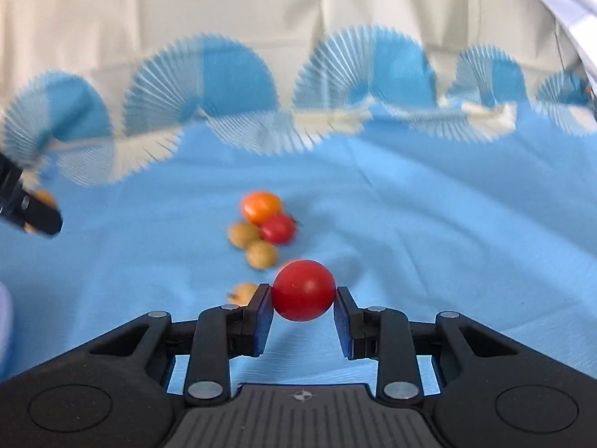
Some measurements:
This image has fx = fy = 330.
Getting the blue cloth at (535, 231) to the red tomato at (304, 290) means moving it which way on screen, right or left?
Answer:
Left
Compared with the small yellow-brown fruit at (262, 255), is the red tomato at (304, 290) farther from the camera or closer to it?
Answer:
Closer
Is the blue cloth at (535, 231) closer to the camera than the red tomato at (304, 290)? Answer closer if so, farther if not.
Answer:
Farther
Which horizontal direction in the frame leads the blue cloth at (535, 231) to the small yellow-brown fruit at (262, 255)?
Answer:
Left
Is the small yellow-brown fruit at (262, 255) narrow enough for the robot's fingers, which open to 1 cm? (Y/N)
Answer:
N
